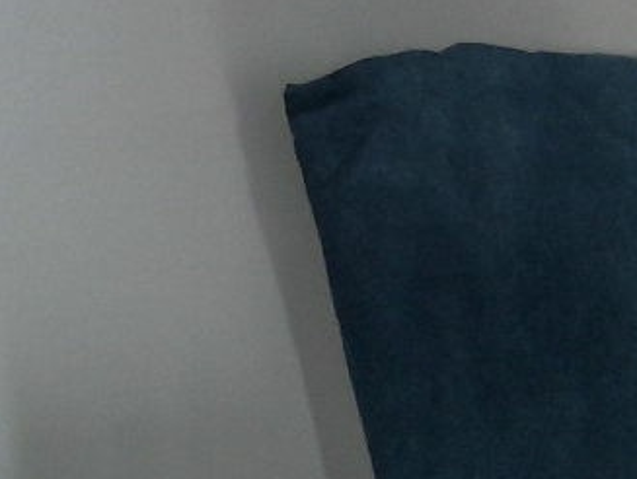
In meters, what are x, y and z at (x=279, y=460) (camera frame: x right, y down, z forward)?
(-0.010, 0.055, 0.224)

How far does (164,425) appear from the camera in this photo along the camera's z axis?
0.219 m

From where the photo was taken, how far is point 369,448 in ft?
0.752

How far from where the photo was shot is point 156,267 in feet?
0.759

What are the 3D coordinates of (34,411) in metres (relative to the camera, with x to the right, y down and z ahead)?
(-0.069, 0.042, 0.213)

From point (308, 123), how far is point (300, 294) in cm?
4.7

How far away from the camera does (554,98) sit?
0.882ft

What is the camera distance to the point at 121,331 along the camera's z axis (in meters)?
0.224

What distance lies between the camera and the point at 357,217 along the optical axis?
9.57 inches

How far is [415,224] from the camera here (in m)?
0.246

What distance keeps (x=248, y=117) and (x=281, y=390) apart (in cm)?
7.6

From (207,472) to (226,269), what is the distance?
5.2 cm

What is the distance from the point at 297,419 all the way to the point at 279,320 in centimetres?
2.6

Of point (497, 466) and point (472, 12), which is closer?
point (497, 466)

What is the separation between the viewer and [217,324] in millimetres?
231

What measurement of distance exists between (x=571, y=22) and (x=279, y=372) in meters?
0.143

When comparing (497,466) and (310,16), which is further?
(310,16)

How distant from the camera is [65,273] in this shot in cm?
22.5

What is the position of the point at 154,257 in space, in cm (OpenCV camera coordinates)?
(-4.2, 0.5, 23.2)

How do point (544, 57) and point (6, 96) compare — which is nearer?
point (6, 96)

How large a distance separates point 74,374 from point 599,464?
0.135 m
